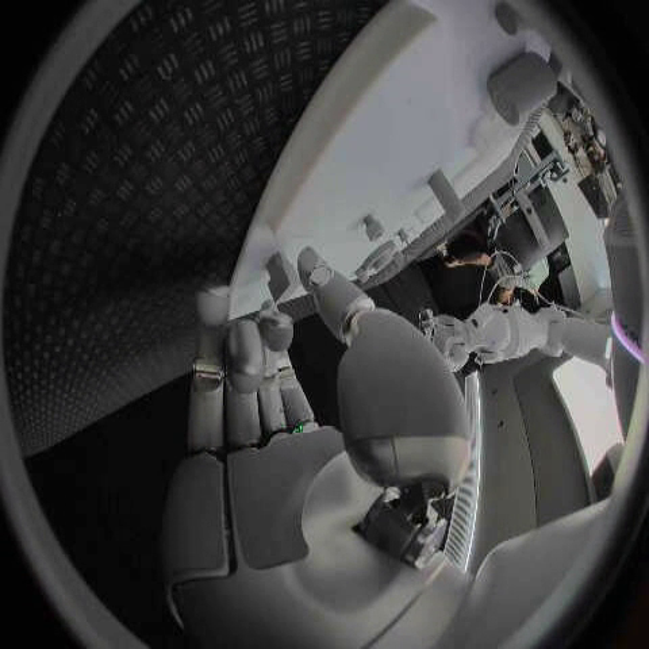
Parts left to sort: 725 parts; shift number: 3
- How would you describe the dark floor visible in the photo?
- The floor is dark and covered with a raised, repeating tread pattern.
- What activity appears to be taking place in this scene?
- Reaching towards a pale work surface
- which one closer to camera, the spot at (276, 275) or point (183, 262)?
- point (183, 262)
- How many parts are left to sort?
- 725 parts
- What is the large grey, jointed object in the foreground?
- A robotic hand
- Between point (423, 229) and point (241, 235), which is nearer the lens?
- point (241, 235)
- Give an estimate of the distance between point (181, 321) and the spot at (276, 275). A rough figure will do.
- 86mm
